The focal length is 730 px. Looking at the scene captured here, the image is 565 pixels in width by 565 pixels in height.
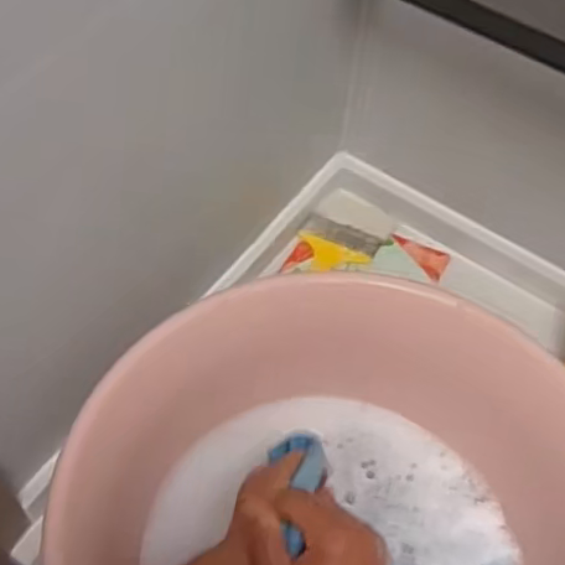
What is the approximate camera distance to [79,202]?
1.708ft

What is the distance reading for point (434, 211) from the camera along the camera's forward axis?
0.87m

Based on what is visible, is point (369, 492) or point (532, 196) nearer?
point (369, 492)

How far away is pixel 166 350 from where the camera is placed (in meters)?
0.58

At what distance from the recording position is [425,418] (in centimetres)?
64.3

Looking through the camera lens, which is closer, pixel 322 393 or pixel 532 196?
pixel 322 393

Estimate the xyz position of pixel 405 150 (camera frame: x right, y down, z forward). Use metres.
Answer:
(0.137, -0.145, 0.876)

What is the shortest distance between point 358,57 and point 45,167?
0.44m

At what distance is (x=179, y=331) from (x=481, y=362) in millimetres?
254

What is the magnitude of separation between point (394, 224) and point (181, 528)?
0.45 m

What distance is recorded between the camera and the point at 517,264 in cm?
85.1

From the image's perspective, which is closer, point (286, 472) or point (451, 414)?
point (286, 472)

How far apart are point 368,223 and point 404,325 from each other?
274 millimetres

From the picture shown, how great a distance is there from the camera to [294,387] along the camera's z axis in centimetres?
63.7

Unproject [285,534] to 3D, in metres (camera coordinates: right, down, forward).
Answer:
(0.002, 0.155, 0.433)

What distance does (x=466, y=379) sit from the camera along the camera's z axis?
63.0cm

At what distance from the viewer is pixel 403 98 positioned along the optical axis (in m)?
0.84

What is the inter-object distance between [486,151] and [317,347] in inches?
13.87

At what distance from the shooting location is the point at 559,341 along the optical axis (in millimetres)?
835

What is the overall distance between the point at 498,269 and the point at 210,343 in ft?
1.32

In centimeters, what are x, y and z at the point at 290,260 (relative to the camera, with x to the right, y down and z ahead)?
(0.8, -2.2, 86.7)

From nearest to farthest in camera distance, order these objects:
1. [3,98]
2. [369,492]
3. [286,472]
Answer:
[3,98] < [286,472] < [369,492]

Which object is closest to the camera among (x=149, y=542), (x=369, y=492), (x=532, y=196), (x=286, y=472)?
(x=286, y=472)
